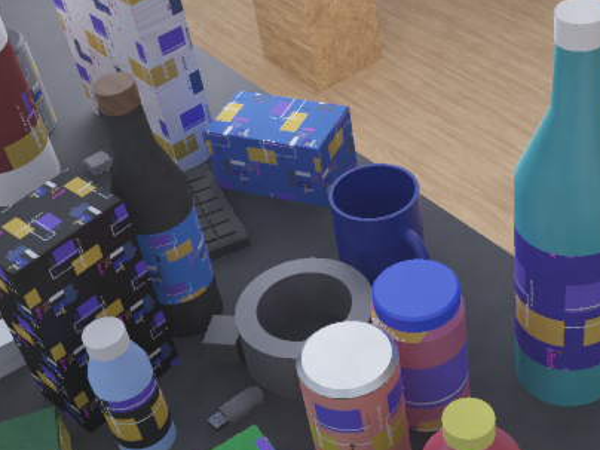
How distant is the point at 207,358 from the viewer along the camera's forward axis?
0.81m

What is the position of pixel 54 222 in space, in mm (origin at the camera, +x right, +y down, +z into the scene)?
(-171, -2, 699)

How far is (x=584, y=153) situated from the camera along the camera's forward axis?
0.59 metres

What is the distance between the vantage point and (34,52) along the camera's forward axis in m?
1.26

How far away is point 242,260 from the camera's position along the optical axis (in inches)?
35.48

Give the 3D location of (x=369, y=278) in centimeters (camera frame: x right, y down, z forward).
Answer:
(5.7, 4.4, 81.4)

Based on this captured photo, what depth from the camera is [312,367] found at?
62.6cm

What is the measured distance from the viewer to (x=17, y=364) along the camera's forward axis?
0.84 metres

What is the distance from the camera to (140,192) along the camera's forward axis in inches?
29.31

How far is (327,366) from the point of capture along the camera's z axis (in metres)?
0.62

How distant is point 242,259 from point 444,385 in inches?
10.87

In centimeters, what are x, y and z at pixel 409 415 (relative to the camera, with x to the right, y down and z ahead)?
(7.9, 13.7, 70.9)

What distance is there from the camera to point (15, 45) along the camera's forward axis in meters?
1.04
